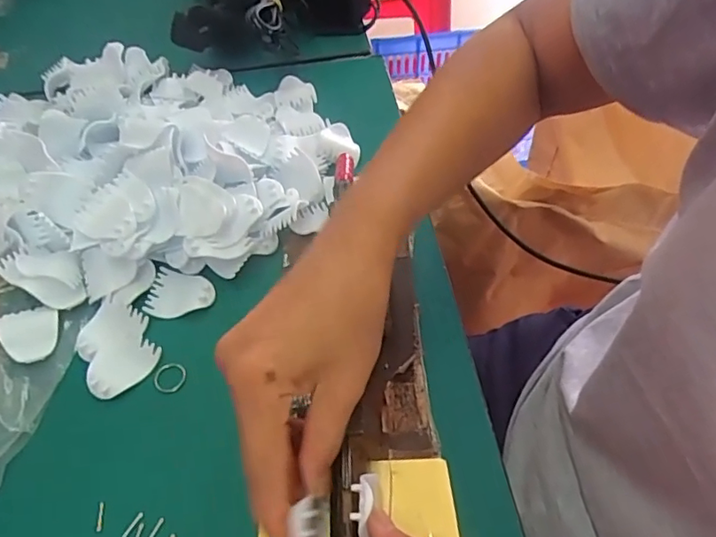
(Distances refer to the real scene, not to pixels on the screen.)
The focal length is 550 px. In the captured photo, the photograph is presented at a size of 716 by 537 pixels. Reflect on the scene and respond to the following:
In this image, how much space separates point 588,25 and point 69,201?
0.376m

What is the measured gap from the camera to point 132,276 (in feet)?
1.327

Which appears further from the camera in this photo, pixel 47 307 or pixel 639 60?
pixel 47 307

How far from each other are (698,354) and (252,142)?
0.359 m

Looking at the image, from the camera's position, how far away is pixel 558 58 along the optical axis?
1.153 ft

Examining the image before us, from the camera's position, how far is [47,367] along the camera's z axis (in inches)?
14.61

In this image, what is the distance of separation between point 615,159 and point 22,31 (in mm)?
830

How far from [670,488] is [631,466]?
0.118 feet

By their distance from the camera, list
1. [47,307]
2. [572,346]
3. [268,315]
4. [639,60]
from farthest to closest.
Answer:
[572,346]
[47,307]
[639,60]
[268,315]

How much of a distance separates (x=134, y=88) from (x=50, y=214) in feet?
0.552

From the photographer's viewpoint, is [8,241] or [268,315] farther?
[8,241]

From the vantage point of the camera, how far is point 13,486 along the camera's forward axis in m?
0.326

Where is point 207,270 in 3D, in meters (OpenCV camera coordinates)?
(-0.113, 0.002, 0.411)

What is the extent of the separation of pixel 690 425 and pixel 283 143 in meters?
0.353

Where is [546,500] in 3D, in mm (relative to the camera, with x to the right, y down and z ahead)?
(138, 170, 402)

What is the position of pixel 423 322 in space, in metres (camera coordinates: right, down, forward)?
(0.045, 0.038, 0.380)

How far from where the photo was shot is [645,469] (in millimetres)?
280

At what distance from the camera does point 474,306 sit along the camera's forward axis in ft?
2.395

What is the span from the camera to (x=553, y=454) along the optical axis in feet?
1.360

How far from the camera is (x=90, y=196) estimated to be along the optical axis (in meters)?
0.419

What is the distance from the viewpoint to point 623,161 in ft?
2.631

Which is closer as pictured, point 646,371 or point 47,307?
point 646,371

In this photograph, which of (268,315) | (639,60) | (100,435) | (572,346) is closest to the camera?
(268,315)
